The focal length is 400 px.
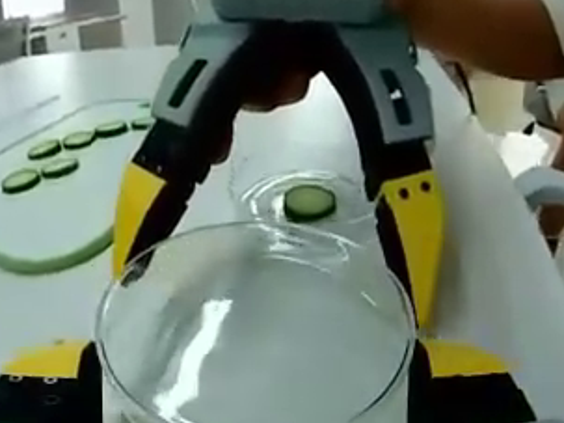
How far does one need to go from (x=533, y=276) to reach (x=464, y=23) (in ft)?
0.56

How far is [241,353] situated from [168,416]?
36 mm

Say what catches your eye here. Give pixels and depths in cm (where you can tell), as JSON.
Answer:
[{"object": "clear glass lid", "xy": [255, 332]}, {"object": "pale green cutting board", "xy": [45, 191], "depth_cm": 24.8}, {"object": "petri dish", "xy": [298, 202], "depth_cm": 23.8}]

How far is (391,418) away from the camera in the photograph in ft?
0.38

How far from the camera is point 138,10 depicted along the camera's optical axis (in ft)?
12.70

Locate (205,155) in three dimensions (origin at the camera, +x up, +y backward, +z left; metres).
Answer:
(0.024, -0.167, 0.033)

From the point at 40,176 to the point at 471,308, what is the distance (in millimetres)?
302

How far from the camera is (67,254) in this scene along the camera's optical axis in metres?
0.19

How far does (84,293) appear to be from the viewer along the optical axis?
0.17 m

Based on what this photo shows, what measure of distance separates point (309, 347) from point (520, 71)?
0.879 ft

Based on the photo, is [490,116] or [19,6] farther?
[19,6]

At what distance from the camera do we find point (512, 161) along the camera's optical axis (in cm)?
201.2

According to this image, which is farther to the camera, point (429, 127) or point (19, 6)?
point (19, 6)

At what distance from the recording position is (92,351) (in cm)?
10.3

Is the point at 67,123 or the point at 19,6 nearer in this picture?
the point at 67,123

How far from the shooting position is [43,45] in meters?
2.42

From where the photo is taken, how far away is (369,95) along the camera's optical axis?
0.15m

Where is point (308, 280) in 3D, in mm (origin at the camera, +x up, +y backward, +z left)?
(-29, -162, -11)
